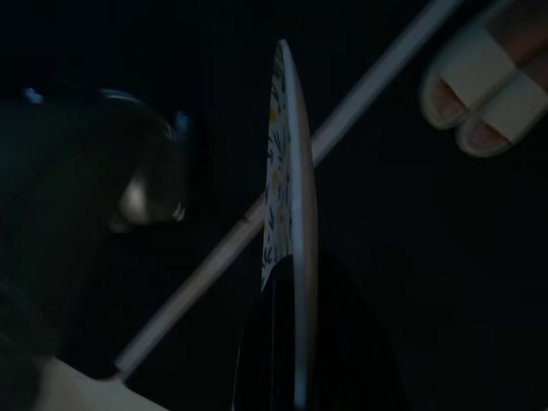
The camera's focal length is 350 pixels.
In camera coordinates, the spot at 503,32 has a depth of 510 mm.
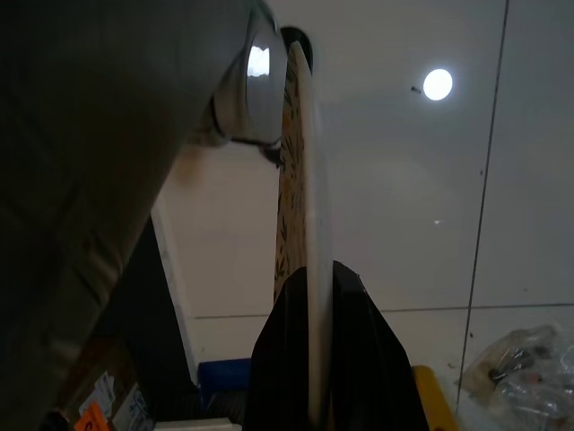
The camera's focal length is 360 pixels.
In camera coordinates, the spot at 236,204 has a depth of 626 mm.
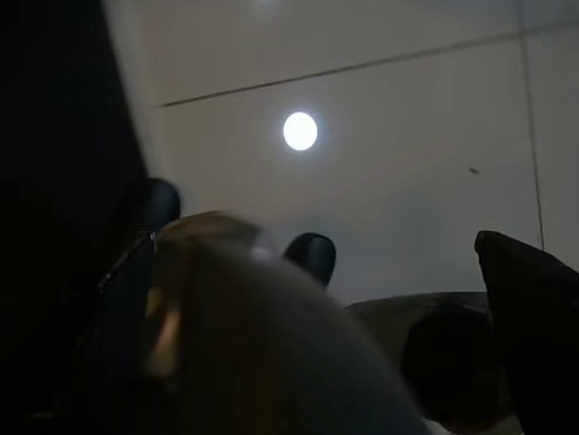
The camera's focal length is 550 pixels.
In camera coordinates, the spot at 131,153 has a depth of 604 mm.
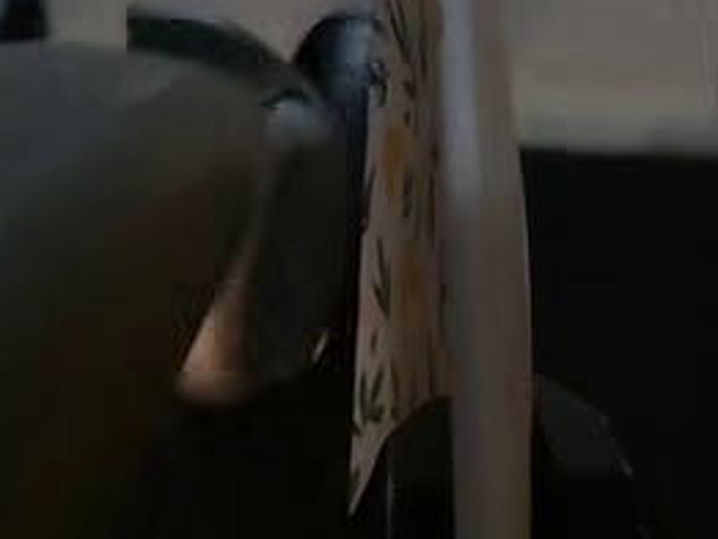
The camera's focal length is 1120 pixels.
In camera coordinates, the spot at 383,471 has a depth of 78 mm.
